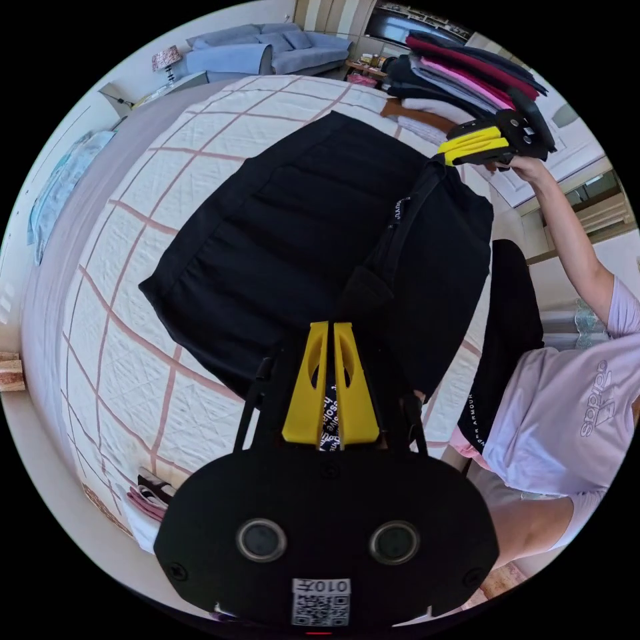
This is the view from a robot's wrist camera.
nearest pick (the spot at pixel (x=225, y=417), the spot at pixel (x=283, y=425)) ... the spot at pixel (x=283, y=425)
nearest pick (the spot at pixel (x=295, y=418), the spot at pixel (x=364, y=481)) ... the spot at pixel (x=364, y=481)
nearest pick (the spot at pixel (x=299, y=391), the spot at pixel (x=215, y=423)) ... the spot at pixel (x=299, y=391)
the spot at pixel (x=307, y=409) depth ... 72 mm
